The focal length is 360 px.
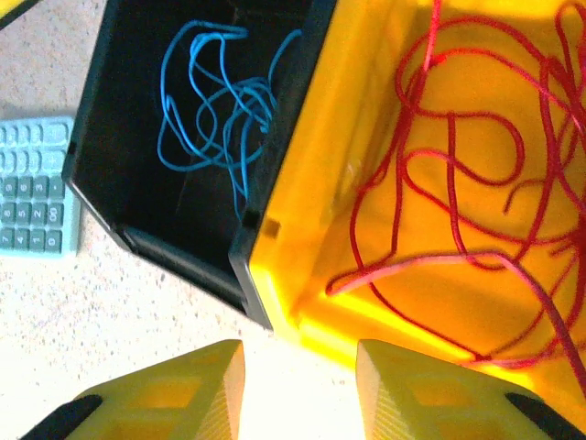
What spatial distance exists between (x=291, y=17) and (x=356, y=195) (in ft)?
0.390

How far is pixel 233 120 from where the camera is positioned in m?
0.219

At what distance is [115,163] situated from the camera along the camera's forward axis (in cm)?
19.4

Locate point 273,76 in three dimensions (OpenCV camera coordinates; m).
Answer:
(-0.013, -0.089, 0.216)

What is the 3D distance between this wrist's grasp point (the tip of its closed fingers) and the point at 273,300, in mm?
50

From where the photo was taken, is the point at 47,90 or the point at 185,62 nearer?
the point at 185,62

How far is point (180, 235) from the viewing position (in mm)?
233

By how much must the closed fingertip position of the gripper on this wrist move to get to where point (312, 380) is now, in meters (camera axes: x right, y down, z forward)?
(0.009, 0.054, 0.109)

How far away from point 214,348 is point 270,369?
0.469 ft

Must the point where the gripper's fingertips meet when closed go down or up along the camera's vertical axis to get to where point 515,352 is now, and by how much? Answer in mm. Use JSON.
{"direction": "down", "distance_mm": 22}

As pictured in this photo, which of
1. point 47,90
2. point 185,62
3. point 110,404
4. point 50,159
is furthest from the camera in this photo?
point 47,90

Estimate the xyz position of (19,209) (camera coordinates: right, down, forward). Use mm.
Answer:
(-226, -12, 291)

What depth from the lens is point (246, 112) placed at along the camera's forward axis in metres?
0.220

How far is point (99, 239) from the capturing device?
0.281 m

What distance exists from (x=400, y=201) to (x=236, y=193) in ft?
0.330

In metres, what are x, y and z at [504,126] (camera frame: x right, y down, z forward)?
(0.096, -0.044, 0.163)

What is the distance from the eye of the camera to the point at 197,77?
0.221 metres

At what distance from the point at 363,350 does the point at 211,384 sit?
0.035m

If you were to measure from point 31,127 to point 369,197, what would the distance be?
0.940 ft

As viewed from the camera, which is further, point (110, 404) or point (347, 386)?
point (347, 386)

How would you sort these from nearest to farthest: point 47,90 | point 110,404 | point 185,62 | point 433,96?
point 110,404, point 433,96, point 185,62, point 47,90

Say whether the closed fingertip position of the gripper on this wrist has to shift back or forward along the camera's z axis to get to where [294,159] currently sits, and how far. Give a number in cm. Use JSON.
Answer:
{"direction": "forward", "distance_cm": 3.3}

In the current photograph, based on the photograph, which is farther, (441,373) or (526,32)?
(526,32)

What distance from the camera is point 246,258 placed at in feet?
0.433

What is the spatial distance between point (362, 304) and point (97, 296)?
21.6 centimetres

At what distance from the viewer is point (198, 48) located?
20.1cm

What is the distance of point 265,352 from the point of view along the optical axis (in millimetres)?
216
